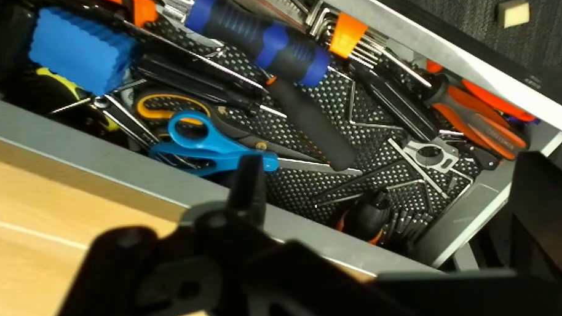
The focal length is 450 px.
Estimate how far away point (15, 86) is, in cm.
37.2
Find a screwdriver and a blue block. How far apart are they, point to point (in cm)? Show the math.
Screwdriver: pixel (284, 52), depth ≈ 34.3 cm
Blue block: pixel (85, 52), depth ≈ 34.4 cm
Difference across the image ≈ 15.3 cm
Depth difference = 34.4 − 34.3 = 0.1 cm
Distance = √(difference across the image² + depth difference²) = √(15.3² + 0.1²) = 15.3 cm
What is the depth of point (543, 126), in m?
0.40
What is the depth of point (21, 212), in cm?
32.2
